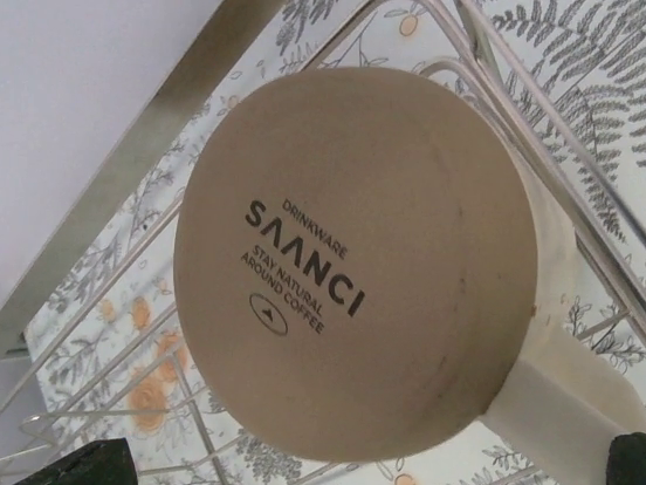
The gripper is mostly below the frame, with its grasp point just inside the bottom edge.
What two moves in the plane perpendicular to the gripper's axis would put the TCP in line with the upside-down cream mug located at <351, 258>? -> 0.3 cm to the left, then 3.2 cm up.
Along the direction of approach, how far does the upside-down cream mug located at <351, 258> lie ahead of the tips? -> 2.4 cm.
